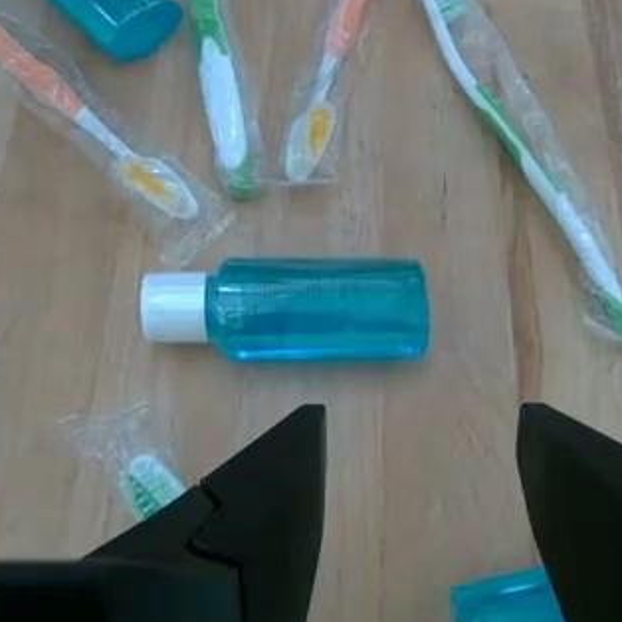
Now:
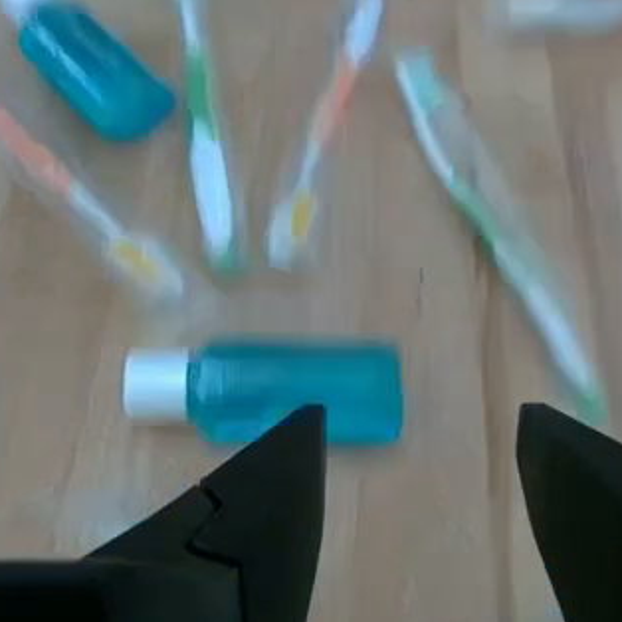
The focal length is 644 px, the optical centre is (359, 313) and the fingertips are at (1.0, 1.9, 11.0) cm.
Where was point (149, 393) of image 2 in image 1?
[167, 317]
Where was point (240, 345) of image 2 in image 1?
[258, 263]
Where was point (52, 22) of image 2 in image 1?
out of view
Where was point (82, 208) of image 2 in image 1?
[89, 129]
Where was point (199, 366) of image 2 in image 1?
[217, 288]
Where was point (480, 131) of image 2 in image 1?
[504, 38]
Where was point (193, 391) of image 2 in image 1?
[211, 313]
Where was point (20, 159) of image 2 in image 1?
[23, 80]
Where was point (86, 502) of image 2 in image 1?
[108, 431]
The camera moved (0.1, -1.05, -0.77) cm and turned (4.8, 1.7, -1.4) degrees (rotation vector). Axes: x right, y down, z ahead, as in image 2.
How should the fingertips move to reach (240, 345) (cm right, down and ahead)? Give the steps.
Match in image 1: (258, 263)
Lens distortion: small
Corrected for the turn = (258, 263) rotated by (-4.8, -1.7, 1.4) degrees = (239, 314)
Parallax in y = 314 - 345 = -31 px
Pixels from centre = 314 - 313 = 1 px
Depth = (focal length * move down - pixels from centre * move ahead) / parallax = (644 * (-1.05) - 1 * (-0.77)) / (-31) = (-676.2 - (-0.77)) / (-31) = -675.43 / (-31) = 21.8 cm
Right of the camera = (x - centre x) * depth / focal length = (240 - 359) * 21.8 / 644 = -4.0 cm
Down from the camera = (y - centre y) * depth / focal length = (345 - 313) * 21.8 / 644 = 1.1 cm
From the fingertips = (right, down, depth) - fingertips = (-4.0, 1.1, 21.8) - (1.0, 1.9, 11.0) = (-5.0, -0.8, 10.8) cm
Would the fingertips close on that exact spot? no
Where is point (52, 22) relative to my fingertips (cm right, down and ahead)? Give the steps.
Match in image 1: out of view, so can't triangulate
Depth by eye ~ 26.7 cm
Right of the camera ~ -12.9 cm
Down from the camera ~ -12.2 cm
From the fingertips = (right, down, depth) - fingertips = (-12.9, -12.2, 26.7) - (1.0, 1.9, 11.0) = (-13.9, -14.1, 15.7) cm
Would the fingertips close on that exact spot? no
